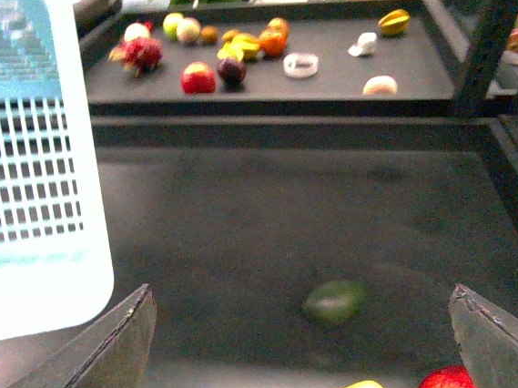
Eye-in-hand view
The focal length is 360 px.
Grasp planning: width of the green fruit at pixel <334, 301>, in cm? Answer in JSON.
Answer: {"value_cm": 7.8}
